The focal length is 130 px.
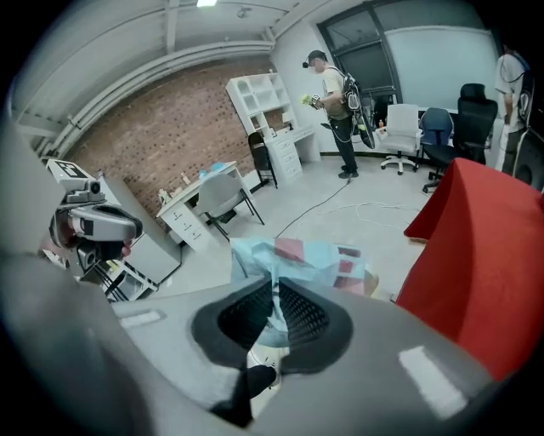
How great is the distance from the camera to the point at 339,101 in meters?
1.022

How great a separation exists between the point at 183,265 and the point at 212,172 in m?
1.404

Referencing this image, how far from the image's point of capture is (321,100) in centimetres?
108.7

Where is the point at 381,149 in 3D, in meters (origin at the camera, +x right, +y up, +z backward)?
(1.734, 1.034, -1.615)

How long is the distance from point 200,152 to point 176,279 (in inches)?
73.01

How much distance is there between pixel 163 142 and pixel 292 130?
2031 millimetres

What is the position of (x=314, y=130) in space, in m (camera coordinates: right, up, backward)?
(0.796, 1.644, -2.260)

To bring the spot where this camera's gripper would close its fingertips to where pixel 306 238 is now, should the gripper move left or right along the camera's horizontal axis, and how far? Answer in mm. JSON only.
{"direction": "right", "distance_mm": 290}

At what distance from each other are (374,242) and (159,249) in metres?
2.242

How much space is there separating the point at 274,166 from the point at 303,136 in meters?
0.744

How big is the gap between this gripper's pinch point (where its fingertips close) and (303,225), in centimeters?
120.1

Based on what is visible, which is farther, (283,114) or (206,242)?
(283,114)

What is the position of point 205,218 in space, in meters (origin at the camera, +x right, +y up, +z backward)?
(-1.187, -0.098, -2.012)

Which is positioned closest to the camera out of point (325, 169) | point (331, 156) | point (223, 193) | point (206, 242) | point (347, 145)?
point (223, 193)

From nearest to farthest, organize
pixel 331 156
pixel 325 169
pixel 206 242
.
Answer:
pixel 206 242 < pixel 325 169 < pixel 331 156

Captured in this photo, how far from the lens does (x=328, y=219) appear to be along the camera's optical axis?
1.195m

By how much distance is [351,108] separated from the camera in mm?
995

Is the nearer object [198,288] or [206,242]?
[198,288]

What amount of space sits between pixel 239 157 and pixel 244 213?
3.302 ft

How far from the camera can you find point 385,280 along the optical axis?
0.597 meters

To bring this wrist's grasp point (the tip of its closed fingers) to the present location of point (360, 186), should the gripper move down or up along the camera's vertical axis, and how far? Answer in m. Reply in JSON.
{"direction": "up", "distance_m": 0.376}

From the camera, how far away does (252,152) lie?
211.0 centimetres

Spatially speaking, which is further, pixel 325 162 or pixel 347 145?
pixel 325 162

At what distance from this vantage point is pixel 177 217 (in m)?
1.350

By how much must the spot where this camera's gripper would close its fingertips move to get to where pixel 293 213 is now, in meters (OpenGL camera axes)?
(0.221, 0.046, -1.367)

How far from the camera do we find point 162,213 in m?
1.221

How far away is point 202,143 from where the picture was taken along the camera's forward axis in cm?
170.2
